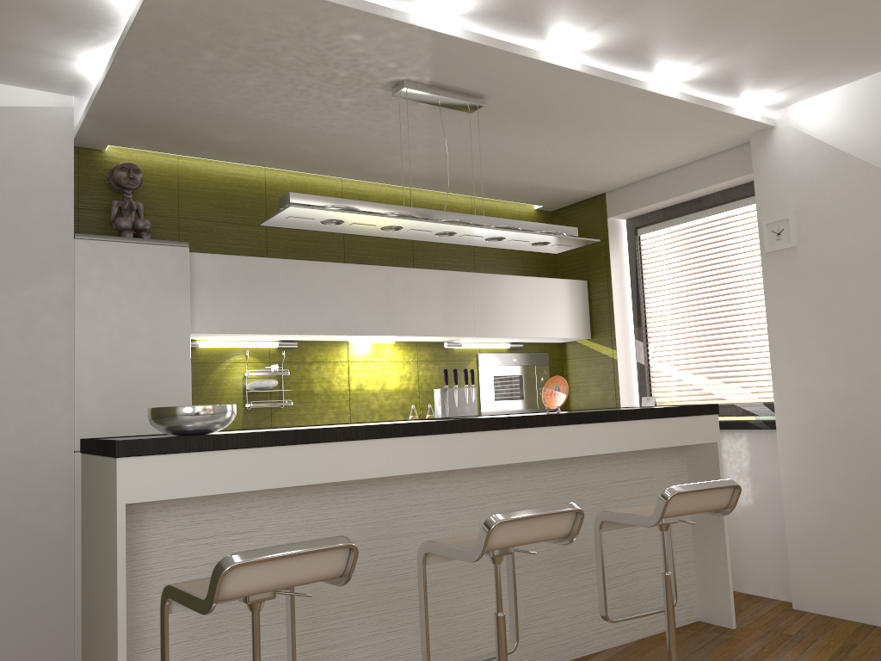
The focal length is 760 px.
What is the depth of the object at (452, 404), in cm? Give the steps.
Edge pixels: (433, 403), (477, 403)
Physical size ≈ 29.9 cm
Size in the image = 477 - 433 = 44 px
Depth = focal length · physical size / size in the image = 760 · 29.9 / 44 = 516.5 cm
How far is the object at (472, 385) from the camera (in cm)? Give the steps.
Edge pixels: (473, 368), (472, 402)
Physical size ≈ 22.8 cm
Size in the image = √((473 - 472)² + (402 - 368)²) = 34 px
Depth = focal length · physical size / size in the image = 760 · 22.8 / 34 = 509.6 cm
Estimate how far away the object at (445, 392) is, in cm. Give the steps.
Edge pixels: (444, 369), (445, 417)
Physical size ≈ 31.5 cm
Size in the image = √((445 - 444)² + (417 - 369)²) = 48 px
Depth = focal length · physical size / size in the image = 760 · 31.5 / 48 = 498.8 cm
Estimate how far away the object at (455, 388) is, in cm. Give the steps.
Edge pixels: (455, 368), (455, 407)
Physical size ≈ 26.2 cm
Size in the image = 407 - 368 = 39 px
Depth = focal length · physical size / size in the image = 760 · 26.2 / 39 = 510.6 cm
